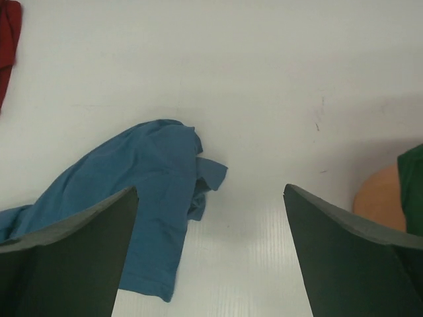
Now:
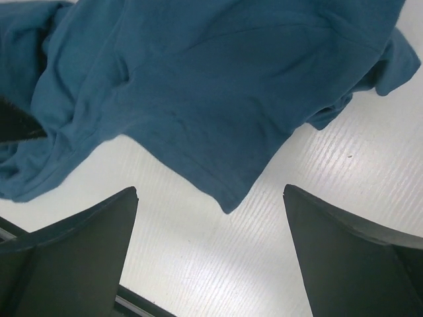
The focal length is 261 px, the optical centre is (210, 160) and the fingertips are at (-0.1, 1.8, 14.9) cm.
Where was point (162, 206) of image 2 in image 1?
[125, 315]
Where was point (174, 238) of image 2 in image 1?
out of view
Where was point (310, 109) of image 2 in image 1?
[183, 213]
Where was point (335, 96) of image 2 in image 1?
[187, 202]
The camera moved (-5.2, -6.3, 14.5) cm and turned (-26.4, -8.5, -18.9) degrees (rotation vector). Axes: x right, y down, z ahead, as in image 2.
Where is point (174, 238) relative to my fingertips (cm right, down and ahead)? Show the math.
Same point in image 1: out of view, so can't triangulate
Estimated depth ≈ 29.3 cm
Right of the camera ≈ -4.1 cm
Down from the camera ≈ 8.9 cm
Offset = (right, down, depth) − fingertips = (-4.1, 8.9, 29.3) − (-0.1, 1.8, 14.9) = (-4.0, 7.1, 14.4) cm
Is that point where the fingertips would close? no
